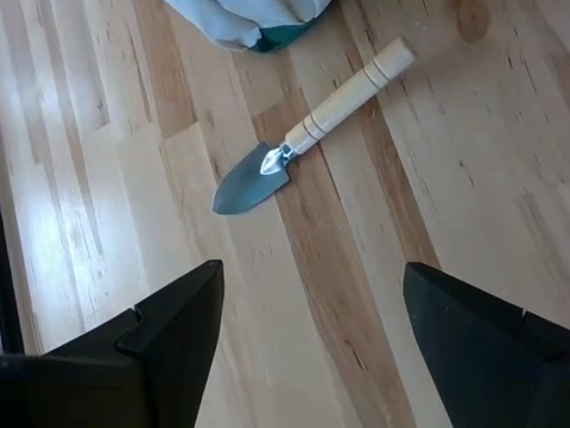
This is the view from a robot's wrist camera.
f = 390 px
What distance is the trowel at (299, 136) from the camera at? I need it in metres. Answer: Approx. 0.254 m
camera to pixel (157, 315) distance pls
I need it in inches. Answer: Approx. 2.9 in
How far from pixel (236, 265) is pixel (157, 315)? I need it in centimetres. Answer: Approx. 21.5 cm
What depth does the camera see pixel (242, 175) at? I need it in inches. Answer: Approx. 11.2 in
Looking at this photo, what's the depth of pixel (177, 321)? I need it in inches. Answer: Approx. 3.0 in
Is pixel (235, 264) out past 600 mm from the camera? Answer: No
